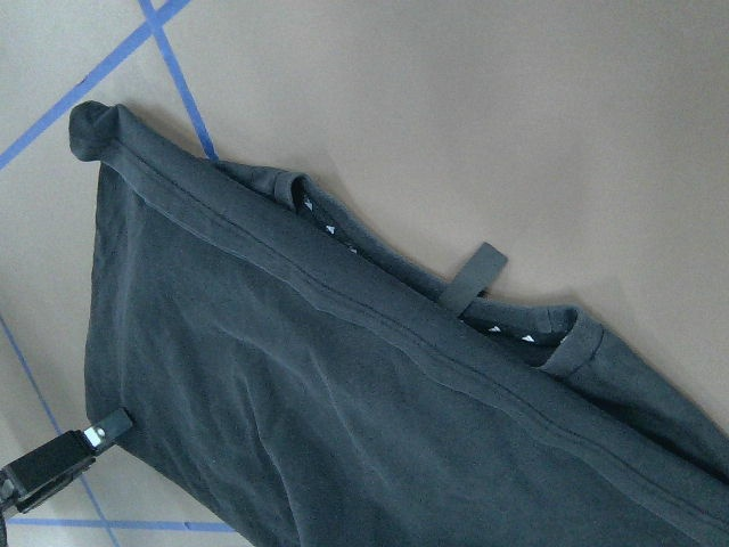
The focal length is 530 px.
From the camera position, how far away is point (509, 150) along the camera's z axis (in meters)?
0.265

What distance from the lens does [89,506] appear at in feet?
2.036

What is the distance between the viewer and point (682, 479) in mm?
264

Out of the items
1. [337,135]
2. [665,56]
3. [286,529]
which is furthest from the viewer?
[286,529]

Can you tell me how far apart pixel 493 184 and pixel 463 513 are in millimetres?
216

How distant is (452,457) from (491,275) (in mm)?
125

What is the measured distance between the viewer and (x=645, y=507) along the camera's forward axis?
0.281 m

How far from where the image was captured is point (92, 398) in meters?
0.531

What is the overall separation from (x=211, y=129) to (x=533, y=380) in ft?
0.842

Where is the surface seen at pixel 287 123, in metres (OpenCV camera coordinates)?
(-0.048, -0.090, 0.321)

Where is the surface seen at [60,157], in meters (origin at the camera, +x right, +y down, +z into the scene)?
(-0.255, -0.095, 0.439)

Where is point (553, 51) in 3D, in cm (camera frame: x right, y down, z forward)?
(8.6, -10.1, 24.3)

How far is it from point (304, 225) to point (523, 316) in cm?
14.4

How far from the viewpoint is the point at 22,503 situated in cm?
44.7

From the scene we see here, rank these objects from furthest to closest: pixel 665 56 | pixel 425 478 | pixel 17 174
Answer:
pixel 17 174 > pixel 425 478 > pixel 665 56

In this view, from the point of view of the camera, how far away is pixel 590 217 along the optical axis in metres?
0.257

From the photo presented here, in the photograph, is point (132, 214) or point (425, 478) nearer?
point (425, 478)

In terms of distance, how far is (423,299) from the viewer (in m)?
0.305

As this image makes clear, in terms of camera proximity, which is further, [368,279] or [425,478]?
[425,478]

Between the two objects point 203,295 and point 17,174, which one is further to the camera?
point 17,174

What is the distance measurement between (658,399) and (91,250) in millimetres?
441

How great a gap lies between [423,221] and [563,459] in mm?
158

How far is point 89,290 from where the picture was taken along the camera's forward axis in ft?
1.573
